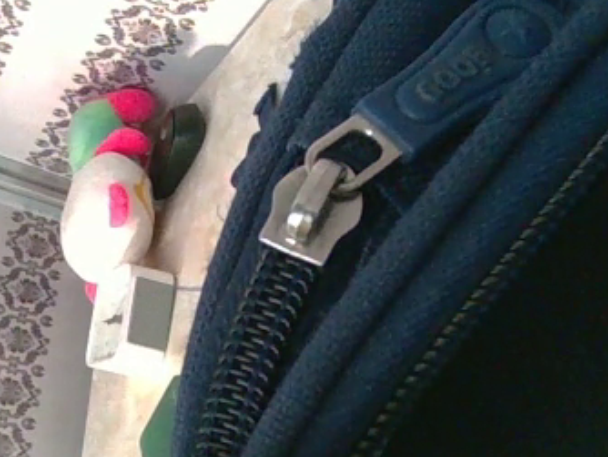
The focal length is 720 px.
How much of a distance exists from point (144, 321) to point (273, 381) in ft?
1.676

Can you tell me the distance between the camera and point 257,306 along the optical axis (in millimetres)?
79

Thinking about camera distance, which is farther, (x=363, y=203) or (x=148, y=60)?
(x=148, y=60)

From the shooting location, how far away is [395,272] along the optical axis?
69 millimetres

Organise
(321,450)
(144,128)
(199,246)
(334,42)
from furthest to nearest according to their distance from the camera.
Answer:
(144,128) → (199,246) → (334,42) → (321,450)

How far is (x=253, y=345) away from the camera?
78mm

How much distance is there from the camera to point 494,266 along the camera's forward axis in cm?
7.0

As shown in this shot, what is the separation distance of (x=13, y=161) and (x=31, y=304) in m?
0.170

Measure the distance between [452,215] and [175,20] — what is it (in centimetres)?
61.0

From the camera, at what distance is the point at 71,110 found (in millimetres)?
733

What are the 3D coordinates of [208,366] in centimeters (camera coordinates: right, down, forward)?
(-1.1, 1.5, 7.9)

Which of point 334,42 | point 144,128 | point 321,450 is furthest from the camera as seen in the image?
point 144,128

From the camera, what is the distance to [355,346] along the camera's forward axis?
0.069 m

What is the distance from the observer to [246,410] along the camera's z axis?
0.252 feet

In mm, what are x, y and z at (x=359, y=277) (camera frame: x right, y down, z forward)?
(5, 5, 71)

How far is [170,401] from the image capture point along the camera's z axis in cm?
47.3

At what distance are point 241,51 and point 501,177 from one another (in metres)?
0.583

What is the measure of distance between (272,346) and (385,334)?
1.5cm

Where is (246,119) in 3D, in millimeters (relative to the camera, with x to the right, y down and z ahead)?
(-47, -86, 577)

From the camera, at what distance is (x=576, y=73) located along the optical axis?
0.241ft

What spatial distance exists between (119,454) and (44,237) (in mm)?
329

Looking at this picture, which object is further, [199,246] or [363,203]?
[199,246]

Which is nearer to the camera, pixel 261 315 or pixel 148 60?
pixel 261 315
